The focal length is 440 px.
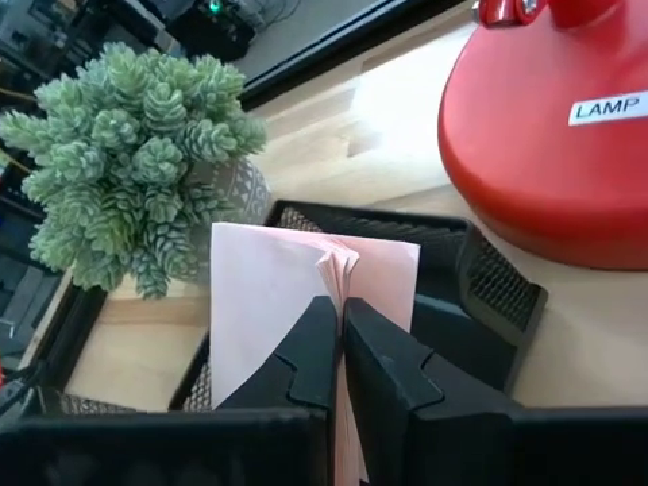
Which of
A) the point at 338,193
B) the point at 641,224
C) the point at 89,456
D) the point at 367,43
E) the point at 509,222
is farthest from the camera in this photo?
the point at 367,43

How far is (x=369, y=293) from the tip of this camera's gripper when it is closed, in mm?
7

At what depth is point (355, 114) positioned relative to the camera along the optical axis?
283 millimetres

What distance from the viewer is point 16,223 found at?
3417mm

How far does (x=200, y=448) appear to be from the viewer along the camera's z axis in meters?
0.04

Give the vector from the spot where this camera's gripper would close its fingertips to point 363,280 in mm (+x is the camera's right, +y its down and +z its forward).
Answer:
(4, -8, 2)

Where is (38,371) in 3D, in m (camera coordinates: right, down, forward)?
(-0.258, 0.117, 0.384)

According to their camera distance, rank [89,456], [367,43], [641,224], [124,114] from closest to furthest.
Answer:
[89,456] → [641,224] → [124,114] → [367,43]

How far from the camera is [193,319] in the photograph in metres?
0.30

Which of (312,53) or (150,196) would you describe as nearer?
(150,196)

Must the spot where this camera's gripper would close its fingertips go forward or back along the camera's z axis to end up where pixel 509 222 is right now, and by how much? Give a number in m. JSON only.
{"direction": "forward", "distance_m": 0.044}

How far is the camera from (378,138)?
255 mm

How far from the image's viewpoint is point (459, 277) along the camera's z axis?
0.12 m

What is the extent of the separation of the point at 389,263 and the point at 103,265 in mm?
177

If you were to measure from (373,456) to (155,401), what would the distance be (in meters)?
0.24

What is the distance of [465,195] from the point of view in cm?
17.0

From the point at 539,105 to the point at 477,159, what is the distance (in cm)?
2.7

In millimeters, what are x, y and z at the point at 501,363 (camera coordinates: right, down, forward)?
(56, 38, 140)

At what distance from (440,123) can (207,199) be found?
4.65 inches

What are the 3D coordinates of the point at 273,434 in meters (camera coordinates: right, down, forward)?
(-0.004, 0.015, 0.034)

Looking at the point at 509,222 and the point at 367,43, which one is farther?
the point at 367,43

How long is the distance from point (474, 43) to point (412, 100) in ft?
0.19

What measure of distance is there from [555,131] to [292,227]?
10.6 centimetres

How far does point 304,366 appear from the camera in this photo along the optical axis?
0.07 metres

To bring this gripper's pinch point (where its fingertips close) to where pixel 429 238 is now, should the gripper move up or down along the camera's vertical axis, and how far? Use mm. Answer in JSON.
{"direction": "up", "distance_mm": 19}

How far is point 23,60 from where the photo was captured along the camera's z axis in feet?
12.15

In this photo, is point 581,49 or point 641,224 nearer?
point 641,224
